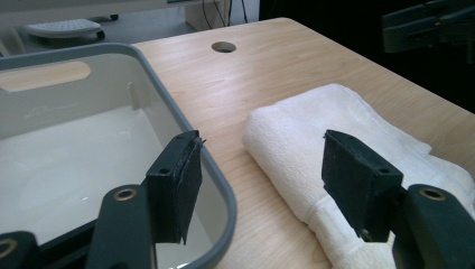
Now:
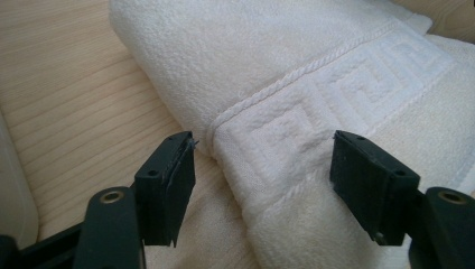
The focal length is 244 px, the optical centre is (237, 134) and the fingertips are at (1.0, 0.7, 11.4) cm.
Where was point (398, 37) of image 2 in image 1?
[409, 159]
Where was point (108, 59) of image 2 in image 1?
[231, 155]
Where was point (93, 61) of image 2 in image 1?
[223, 155]
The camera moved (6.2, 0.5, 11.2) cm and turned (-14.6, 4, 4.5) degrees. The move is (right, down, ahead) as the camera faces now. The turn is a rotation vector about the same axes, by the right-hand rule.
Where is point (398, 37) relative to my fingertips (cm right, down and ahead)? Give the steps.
Match in image 1: (409, 159)
Lens distortion: small
Without the rotation = (409, 159) rotated by (14.6, -4, -4.5) degrees = (386, 84)
Disparity in y = 84 − 37 = 47 px
Pixels from centre = 84 − 134 = -50 px
Depth = (focal length × move down − pixels from centre × move ahead) / disparity = (244 × 0.5 − (-50) × 11.2) / 47 = (122 − (-560)) / 47 = 682 / 47 = 14.5 cm
Right of the camera = (x − centre x) × depth / focal length = (398 − 237) × 14.5 / 244 = 9.6 cm
Down from the camera = (y − centre y) × depth / focal length = (37 − 134) × 14.5 / 244 = -5.8 cm
From the fingertips = (right, down, depth) − fingertips = (9.6, -5.8, 14.5) − (1.0, 0.7, 11.4) = (8.6, -6.5, 3.1) cm
Between the fingers? no
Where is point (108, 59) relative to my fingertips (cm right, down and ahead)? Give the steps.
Match in image 1: (231, 155)
Lens distortion: small
Without the rotation = (231, 155) rotated by (14.6, -4, -4.5) degrees = (213, 93)
Disparity in x = 213 − 108 = 105 px
Pixels from centre = 213 − 237 = -24 px
Depth = (focal length × move right − pixels from centre × move ahead) / disparity = (244 × 6.2 − (-24) × 11.2) / 105 = (1512.8 − (-268.8)) / 105 = 1781.6 / 105 = 17.0 cm
Right of the camera = (x − centre x) × depth / focal length = (108 − 237) × 17.0 / 244 = -9.0 cm
Down from the camera = (y − centre y) × depth / focal length = (59 − 134) × 17.0 / 244 = -5.2 cm
From the fingertips = (right, down, depth) − fingertips = (-9.0, -5.2, 17.0) − (1.0, 0.7, 11.4) = (-10.0, -5.9, 5.6) cm
Between the fingers? no
